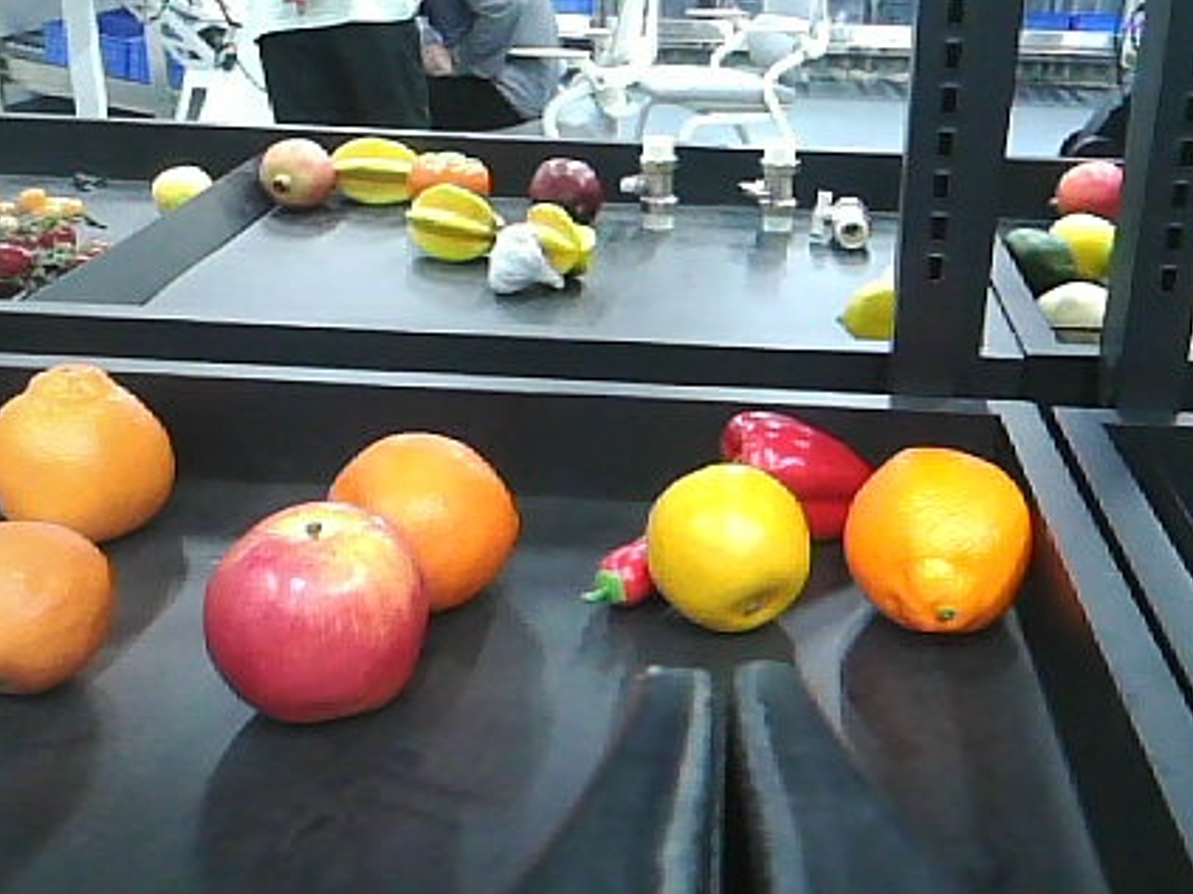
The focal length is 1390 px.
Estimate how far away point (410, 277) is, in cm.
130.7
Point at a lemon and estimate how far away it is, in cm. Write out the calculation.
Position in the image: (731, 545)
Edges: (729, 463), (729, 633)
Size in the image = 633 - 463 = 170 px
Actual size: about 8.5 cm
Distance = focal length * actual size / size in the image = 1390 * 8.5 / 170 = 69.5 cm
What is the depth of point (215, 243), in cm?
138.6
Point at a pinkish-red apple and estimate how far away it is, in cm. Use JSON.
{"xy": [317, 610], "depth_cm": 58.7}
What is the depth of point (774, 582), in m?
0.69
